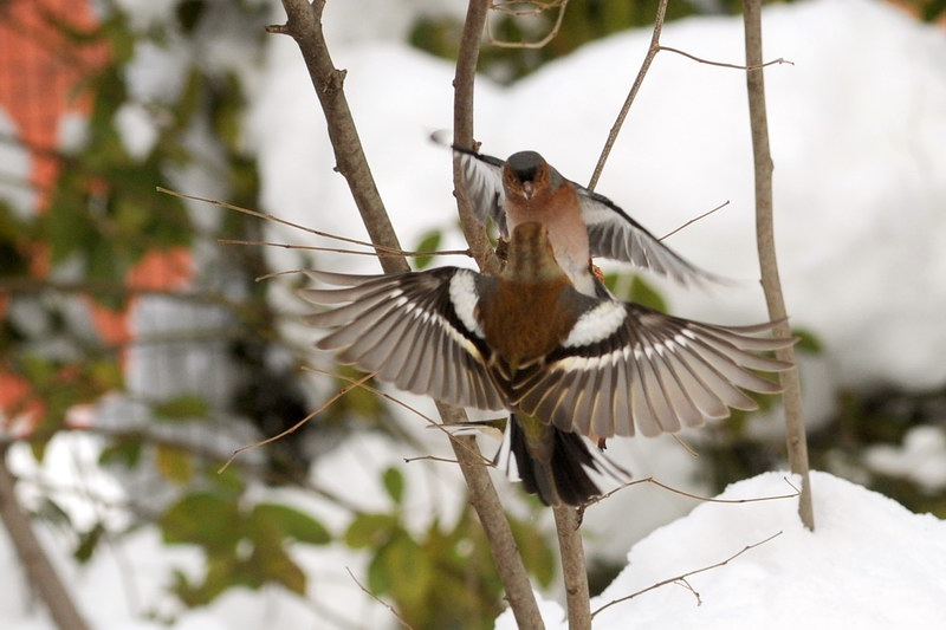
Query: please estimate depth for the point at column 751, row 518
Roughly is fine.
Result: 1061mm.
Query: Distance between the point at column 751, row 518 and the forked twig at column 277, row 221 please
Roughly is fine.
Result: 361mm.
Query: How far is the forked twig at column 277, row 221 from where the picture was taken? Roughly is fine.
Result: 909mm.
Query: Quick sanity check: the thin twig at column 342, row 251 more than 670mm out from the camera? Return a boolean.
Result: True
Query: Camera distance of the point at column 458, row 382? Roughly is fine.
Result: 920mm.
